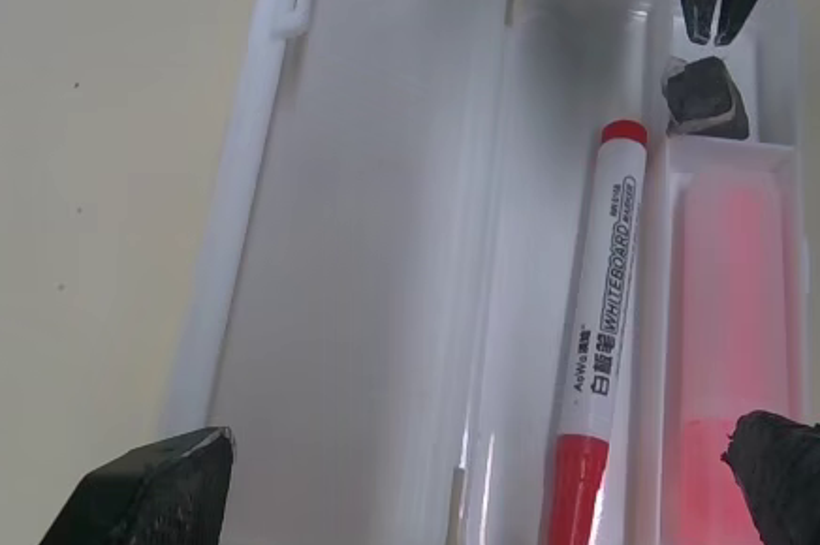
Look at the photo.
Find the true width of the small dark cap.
20 mm
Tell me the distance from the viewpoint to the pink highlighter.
197 mm
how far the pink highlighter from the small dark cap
84 mm
